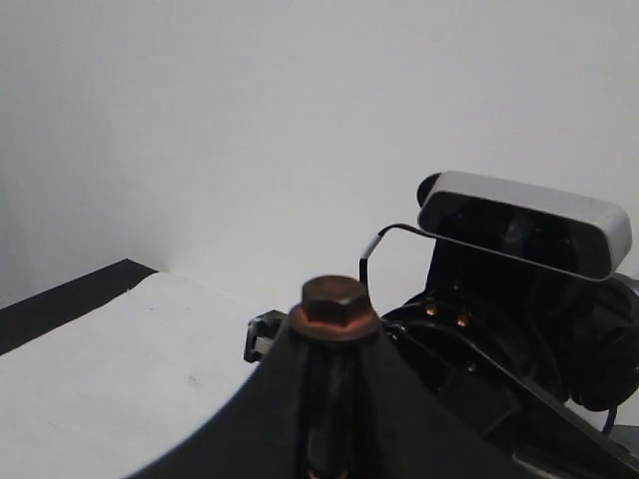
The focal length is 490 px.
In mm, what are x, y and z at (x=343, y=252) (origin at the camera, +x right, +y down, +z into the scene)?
(33, 49, 694)

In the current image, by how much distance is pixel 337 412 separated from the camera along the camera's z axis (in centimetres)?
10.6

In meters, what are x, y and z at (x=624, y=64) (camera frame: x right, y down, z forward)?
(0.320, -0.162, 0.524)

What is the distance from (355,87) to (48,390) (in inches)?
19.15

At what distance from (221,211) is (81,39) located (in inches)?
12.41

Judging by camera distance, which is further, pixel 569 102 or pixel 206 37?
pixel 206 37

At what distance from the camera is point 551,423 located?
0.550 feet

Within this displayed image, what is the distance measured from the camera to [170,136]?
71.8cm

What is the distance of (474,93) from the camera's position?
1.886 feet

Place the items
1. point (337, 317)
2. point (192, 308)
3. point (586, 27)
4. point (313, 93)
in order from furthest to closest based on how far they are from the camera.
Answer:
point (192, 308) > point (313, 93) > point (586, 27) > point (337, 317)

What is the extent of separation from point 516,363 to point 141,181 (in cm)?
68.1

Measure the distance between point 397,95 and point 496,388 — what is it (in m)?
0.487

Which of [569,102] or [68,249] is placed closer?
[569,102]

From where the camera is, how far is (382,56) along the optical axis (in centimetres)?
59.6

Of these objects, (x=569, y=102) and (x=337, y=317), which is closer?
(x=337, y=317)

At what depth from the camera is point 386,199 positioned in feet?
2.127

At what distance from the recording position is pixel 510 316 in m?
0.213

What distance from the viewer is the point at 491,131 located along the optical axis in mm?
584

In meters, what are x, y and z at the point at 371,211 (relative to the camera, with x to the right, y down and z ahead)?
(0.069, -0.009, 0.660)

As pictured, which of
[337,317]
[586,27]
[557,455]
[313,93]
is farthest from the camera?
[313,93]

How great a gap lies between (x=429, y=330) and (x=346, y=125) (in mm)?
477

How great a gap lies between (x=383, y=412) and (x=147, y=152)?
0.722 meters

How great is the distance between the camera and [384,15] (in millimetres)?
582
